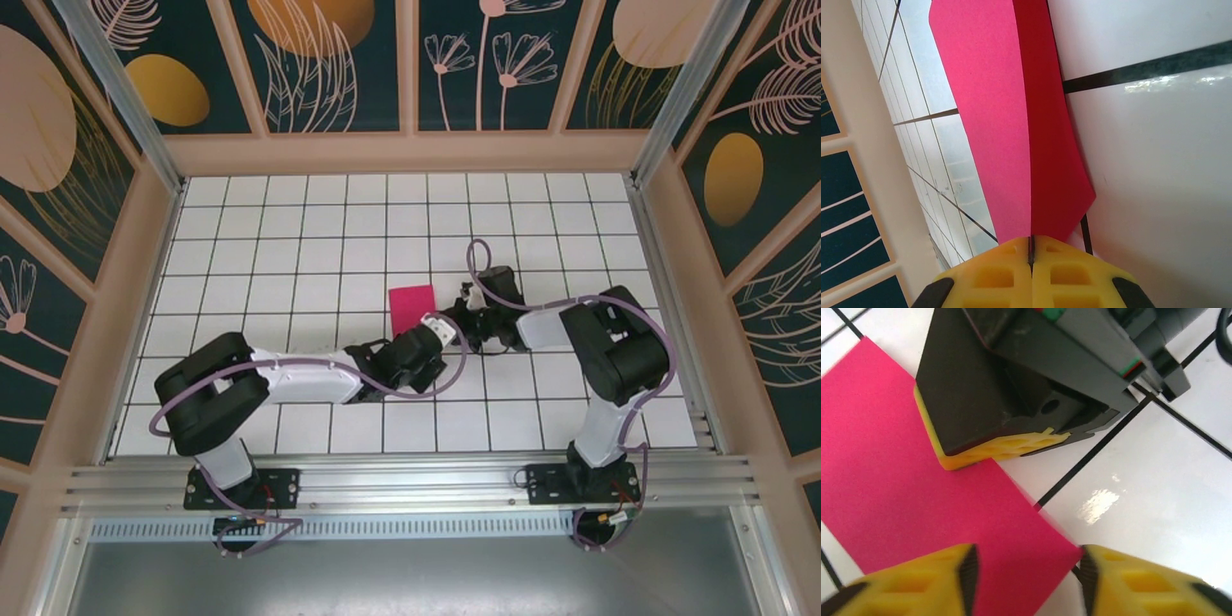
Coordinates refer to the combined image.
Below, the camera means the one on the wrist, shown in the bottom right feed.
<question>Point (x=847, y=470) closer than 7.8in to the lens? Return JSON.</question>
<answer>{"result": true}</answer>
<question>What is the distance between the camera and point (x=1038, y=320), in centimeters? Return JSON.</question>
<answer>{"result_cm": 4.4}</answer>
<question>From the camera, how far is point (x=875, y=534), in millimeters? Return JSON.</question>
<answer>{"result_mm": 135}</answer>
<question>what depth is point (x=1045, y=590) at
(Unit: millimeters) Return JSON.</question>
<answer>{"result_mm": 118}</answer>
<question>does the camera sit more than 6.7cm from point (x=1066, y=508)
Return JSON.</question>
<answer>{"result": true}</answer>
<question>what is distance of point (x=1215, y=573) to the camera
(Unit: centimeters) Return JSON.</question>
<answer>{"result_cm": 11.8}</answer>
